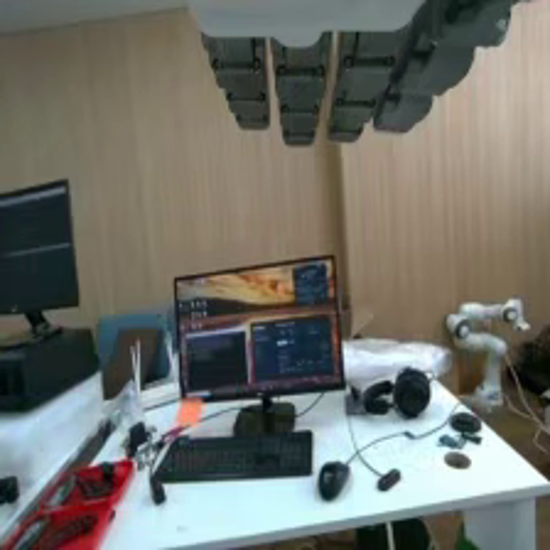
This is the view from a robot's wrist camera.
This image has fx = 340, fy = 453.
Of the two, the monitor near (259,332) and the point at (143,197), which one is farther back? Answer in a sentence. In terms of distance to the camera, between the monitor near (259,332) and the point at (143,197) the larger belongs to the point at (143,197).
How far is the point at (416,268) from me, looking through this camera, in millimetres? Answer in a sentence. From the lens, the point at (416,268) is about 2591 millimetres away.
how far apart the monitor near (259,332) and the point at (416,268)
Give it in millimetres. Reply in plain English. Straight-line distance, the monitor near (259,332) to the point at (416,268): 1879 millimetres.
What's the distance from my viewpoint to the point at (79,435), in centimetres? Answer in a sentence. In this image, the depth of the point at (79,435) is roughly 118.3 centimetres.
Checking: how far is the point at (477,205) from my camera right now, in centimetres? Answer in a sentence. From the lens, the point at (477,205) is about 264.2 centimetres away.
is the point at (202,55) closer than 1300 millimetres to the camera no
